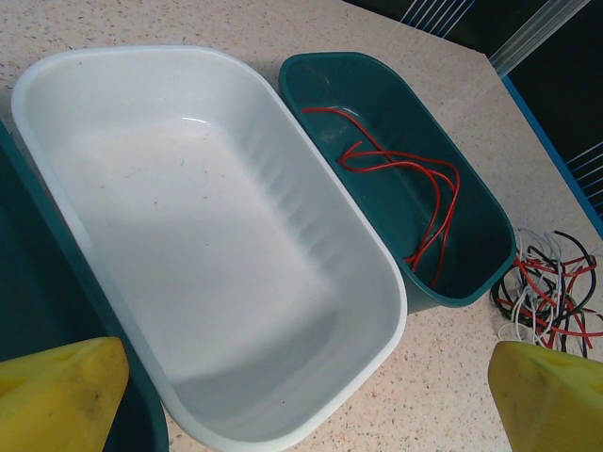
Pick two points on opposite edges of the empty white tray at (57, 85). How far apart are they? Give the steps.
Real span ≈ 24.6 cm
Edges: (126, 47), (325, 419)
Span in pixels = √((325 − 126)² + (419 − 47)²) = 422 px
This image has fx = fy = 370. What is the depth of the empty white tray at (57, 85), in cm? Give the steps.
Depth = focal length × real span ÷ span in pixels = 370 × 24.6 ÷ 422 = 21.6 cm
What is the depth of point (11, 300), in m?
0.19
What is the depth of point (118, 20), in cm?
32.5
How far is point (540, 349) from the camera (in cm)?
8.3
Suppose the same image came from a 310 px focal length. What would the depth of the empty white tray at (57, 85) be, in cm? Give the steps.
Depth = focal length × real span ÷ span in pixels = 310 × 24.6 ÷ 422 = 18.1 cm
